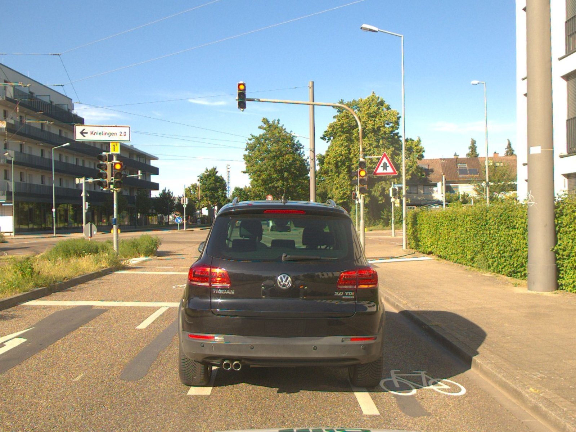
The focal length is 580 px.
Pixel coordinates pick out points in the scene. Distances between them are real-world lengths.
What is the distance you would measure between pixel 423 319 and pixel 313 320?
164 inches

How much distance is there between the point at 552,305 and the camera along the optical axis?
8.92m

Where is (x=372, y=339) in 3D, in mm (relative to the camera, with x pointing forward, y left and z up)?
(4772, -695, -967)

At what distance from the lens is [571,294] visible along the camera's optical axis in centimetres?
1009

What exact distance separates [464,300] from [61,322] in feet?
21.1

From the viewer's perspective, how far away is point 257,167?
67.2 m

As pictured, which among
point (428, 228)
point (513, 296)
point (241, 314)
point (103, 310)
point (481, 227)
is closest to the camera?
point (241, 314)

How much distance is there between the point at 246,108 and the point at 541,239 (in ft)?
37.1

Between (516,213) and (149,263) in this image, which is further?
(149,263)

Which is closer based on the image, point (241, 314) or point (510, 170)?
point (241, 314)

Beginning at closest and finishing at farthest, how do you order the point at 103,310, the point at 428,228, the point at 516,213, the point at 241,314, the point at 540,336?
the point at 241,314 → the point at 540,336 → the point at 103,310 → the point at 516,213 → the point at 428,228

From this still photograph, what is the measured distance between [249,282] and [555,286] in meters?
7.93

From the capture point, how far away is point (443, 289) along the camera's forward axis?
11.4m

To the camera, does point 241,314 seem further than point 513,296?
No

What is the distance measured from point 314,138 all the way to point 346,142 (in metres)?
2.87

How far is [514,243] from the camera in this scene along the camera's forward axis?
41.9 feet

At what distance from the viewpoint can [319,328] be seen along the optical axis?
15.8ft

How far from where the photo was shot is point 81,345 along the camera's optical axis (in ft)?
22.5

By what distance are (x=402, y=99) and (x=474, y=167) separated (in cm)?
5395

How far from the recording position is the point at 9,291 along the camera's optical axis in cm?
1065

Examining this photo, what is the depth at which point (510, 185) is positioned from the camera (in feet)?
202

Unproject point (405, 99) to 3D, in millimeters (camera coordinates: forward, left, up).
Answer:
(23597, -4781, 4514)

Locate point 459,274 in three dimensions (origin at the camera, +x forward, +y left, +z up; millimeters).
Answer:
(13940, -4119, -1342)
